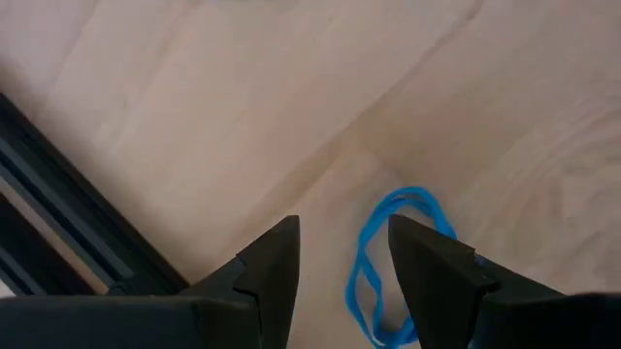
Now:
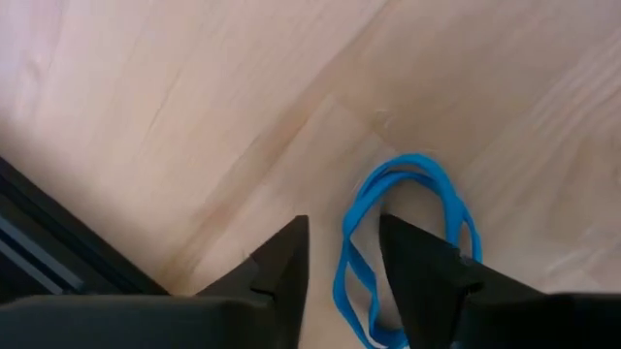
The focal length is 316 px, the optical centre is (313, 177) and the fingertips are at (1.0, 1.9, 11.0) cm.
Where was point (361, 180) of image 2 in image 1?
[374, 205]
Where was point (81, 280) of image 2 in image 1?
[132, 272]
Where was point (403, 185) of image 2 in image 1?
[406, 210]
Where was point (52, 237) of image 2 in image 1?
[111, 236]
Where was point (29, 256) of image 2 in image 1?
[90, 249]
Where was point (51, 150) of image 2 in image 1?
[120, 169]
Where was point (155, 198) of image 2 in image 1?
[200, 213]
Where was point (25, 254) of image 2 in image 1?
[87, 247]
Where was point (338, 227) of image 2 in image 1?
[354, 241]
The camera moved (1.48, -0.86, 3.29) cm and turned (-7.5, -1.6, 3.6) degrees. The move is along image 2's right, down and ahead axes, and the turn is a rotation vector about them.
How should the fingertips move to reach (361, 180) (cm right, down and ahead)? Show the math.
Same point in image 1: (374, 205)
Lens distortion: small
With the camera's turn undone = (374, 205) rotated by (7.5, 1.6, -3.6) degrees = (383, 159)
Shift in x = 383 − 361 = 22 px
Pixels from centre = 383 − 313 = 70 px
Depth = (focal length × move right − pixels from centre × move ahead) / shift = (316 × 1.48 − 70 × 3.29) / 22 = (467.68 − 230.3) / 22 = 237.38 / 22 = 10.8 cm
Right of the camera = (x − centre x) × depth / focal length = (361 − 313) × 10.8 / 316 = 1.6 cm
Down from the camera = (y − centre y) × depth / focal length = (180 − 177) × 10.8 / 316 = 0.1 cm
Offset = (right, down, depth) − fingertips = (1.6, 0.1, 10.8) − (1.0, 1.9, 11.0) = (0.6, -1.8, -0.2) cm
Would closing now pinch that exact spot? maybe
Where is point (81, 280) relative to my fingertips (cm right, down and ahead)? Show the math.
Same point in image 1: (132, 272)
Lens distortion: small
With the camera's turn undone = (132, 272) rotated by (7.5, 1.6, -3.6) degrees = (154, 238)
Shift in x = 154 − 81 = 73 px
Pixels from centre = 154 − 313 = -159 px
Depth = (focal length × move right − pixels from centre × move ahead) / shift = (316 × 1.48 − (-159) × 3.29) / 73 = (467.68 − (-523.11)) / 73 = 990.79 / 73 = 13.6 cm
Right of the camera = (x − centre x) × depth / focal length = (81 − 313) × 13.6 / 316 = -10.0 cm
Down from the camera = (y − centre y) × depth / focal length = (280 − 177) × 13.6 / 316 = 4.4 cm
Offset = (right, down, depth) − fingertips = (-10.0, 4.4, 13.6) − (1.0, 1.9, 11.0) = (-11.0, 2.5, 2.6) cm
Would closing now pinch that exact spot? no
